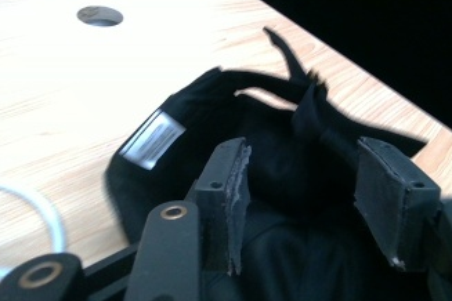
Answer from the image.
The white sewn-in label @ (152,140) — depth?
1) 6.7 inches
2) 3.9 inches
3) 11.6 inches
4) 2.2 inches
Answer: 1)
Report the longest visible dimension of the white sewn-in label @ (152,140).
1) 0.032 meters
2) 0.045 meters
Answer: 1)
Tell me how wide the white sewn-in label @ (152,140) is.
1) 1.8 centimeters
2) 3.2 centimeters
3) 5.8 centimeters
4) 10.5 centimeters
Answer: 1)
